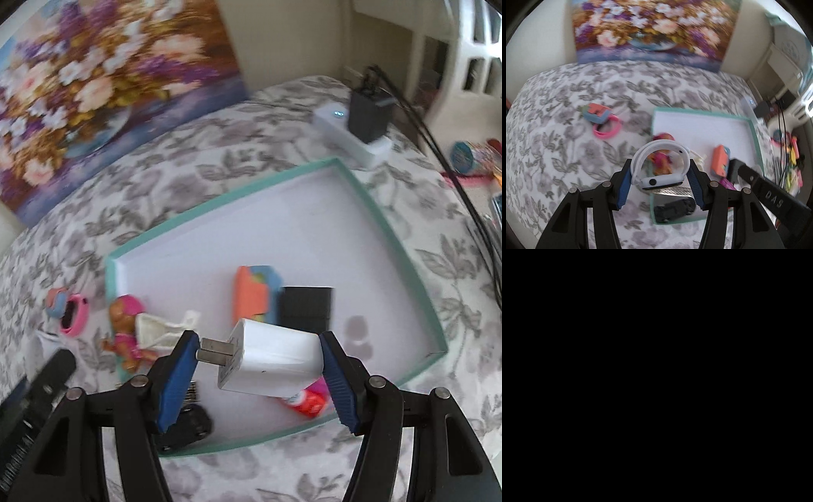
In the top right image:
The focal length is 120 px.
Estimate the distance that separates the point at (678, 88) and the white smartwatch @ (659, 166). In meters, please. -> 0.238
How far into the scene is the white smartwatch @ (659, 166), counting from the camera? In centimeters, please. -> 19.4
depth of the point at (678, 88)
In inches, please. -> 13.0
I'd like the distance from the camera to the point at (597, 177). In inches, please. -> 7.9
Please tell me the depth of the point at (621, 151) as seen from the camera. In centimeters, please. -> 23.2
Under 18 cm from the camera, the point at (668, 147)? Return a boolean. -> True
